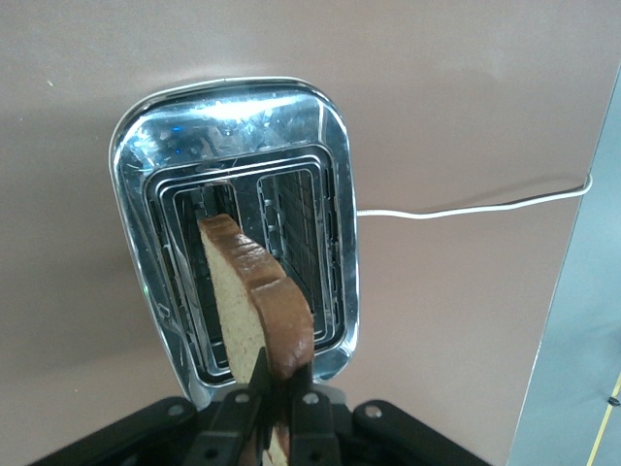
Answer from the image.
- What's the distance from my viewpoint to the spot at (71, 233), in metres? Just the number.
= 0.382
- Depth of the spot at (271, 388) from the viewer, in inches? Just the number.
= 5.3
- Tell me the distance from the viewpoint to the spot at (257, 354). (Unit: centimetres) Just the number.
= 16.0
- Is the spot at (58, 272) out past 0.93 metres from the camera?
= No.
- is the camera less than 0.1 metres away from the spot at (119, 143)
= No.
